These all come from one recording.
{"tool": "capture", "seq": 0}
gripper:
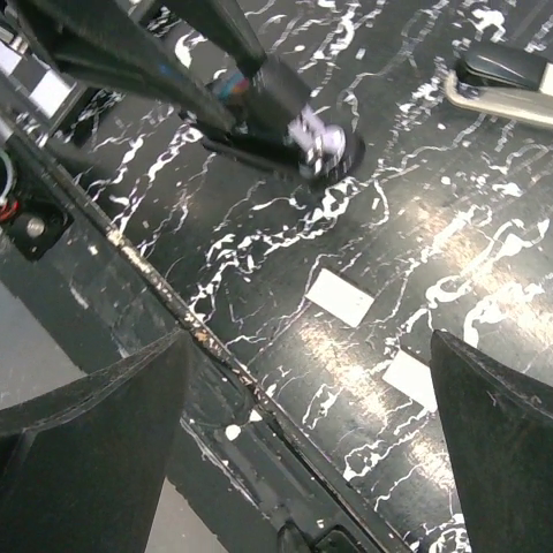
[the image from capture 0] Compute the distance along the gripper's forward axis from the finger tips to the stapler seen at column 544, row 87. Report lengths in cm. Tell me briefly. Roughly 25.0 cm ahead of the tips.
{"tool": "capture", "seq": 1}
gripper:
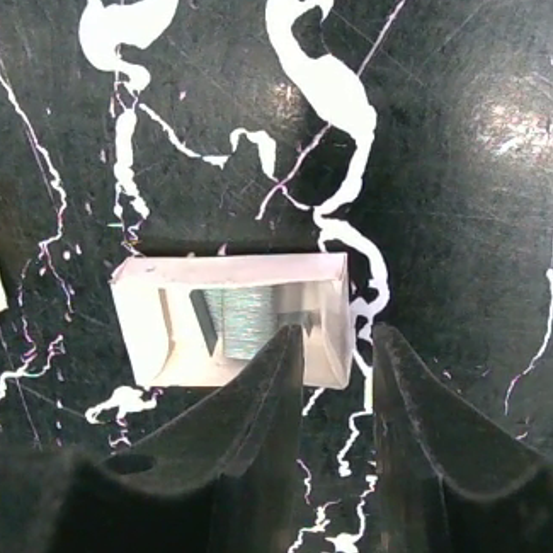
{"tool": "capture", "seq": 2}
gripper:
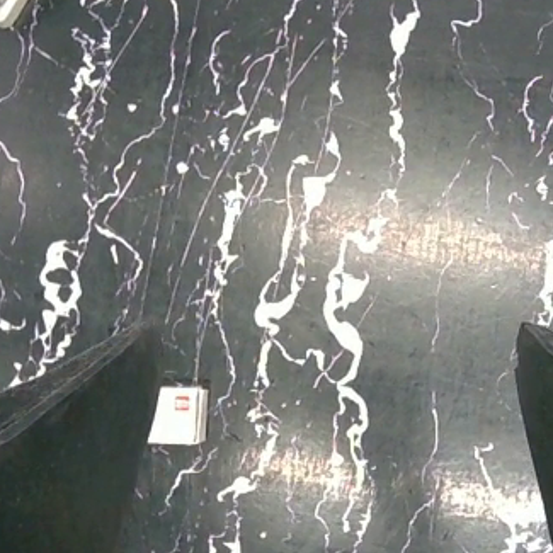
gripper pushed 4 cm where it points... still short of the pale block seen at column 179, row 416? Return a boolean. True
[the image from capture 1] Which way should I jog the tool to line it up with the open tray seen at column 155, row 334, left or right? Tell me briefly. Should be left.
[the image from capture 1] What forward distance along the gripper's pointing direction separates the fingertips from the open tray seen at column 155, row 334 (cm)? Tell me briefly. 0.8 cm or so.
